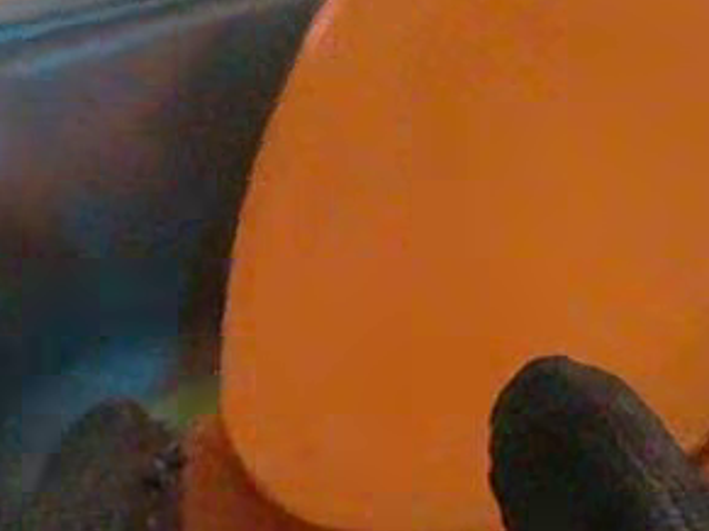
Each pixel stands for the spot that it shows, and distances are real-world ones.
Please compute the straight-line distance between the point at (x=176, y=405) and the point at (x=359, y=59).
180 mm
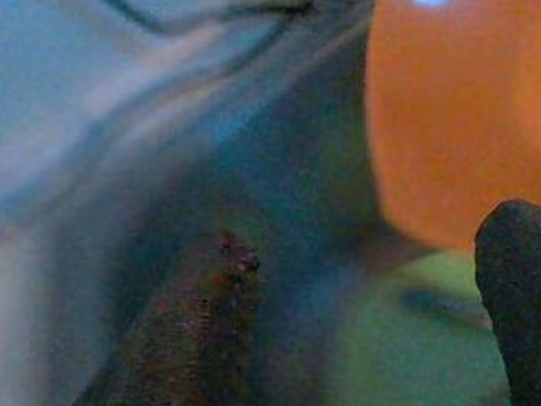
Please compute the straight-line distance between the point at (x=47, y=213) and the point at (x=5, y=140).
64 mm
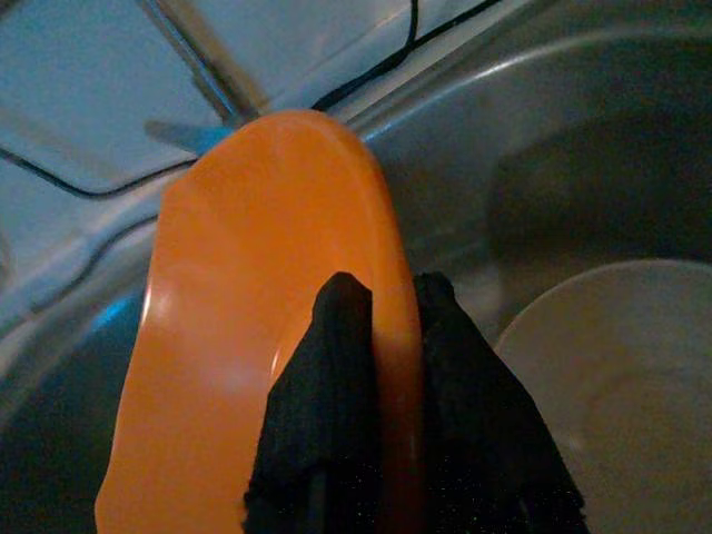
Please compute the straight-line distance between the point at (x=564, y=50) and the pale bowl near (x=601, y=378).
187 mm
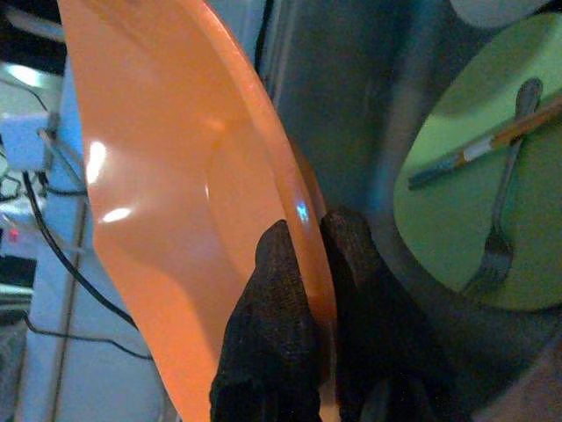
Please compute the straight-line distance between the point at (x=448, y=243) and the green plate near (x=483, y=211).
46 mm
